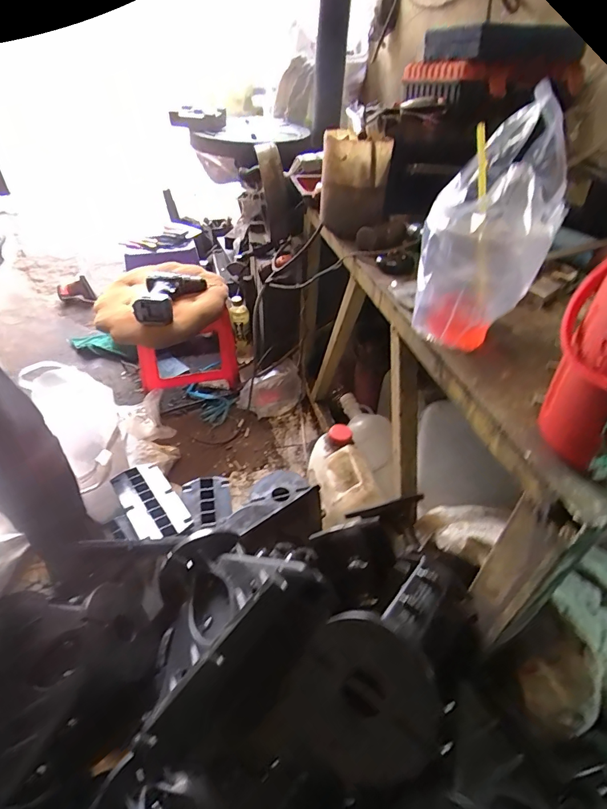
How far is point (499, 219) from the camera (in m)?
0.418
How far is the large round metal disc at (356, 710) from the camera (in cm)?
35.1
